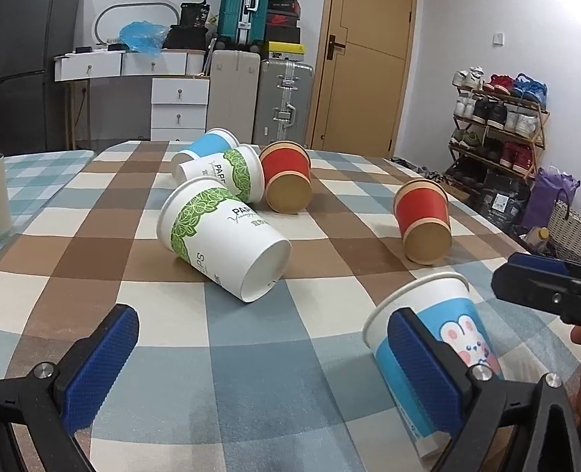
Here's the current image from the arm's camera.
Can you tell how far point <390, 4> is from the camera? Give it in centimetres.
About 222 centimetres
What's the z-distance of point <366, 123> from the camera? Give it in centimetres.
About 281 centimetres
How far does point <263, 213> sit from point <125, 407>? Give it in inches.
About 12 inches
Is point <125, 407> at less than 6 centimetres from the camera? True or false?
False
